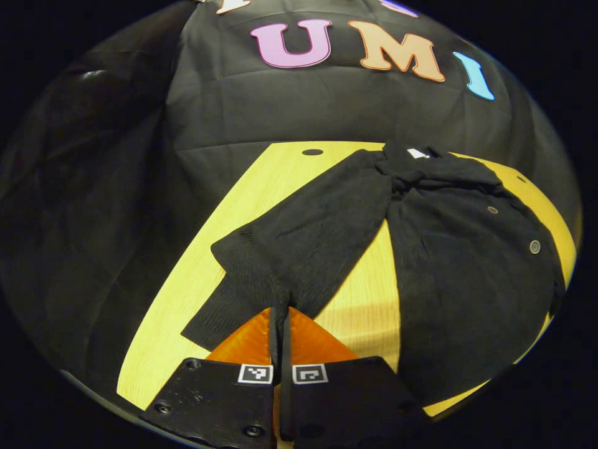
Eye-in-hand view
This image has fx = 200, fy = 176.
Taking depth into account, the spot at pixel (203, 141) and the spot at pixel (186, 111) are 17 cm apart.
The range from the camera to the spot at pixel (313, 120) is 58 cm.
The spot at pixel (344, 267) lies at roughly 16 cm from the camera.
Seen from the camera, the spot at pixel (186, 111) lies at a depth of 55 cm.
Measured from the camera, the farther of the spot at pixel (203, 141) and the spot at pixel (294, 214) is the spot at pixel (203, 141).
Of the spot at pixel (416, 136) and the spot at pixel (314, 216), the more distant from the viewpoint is the spot at pixel (416, 136).
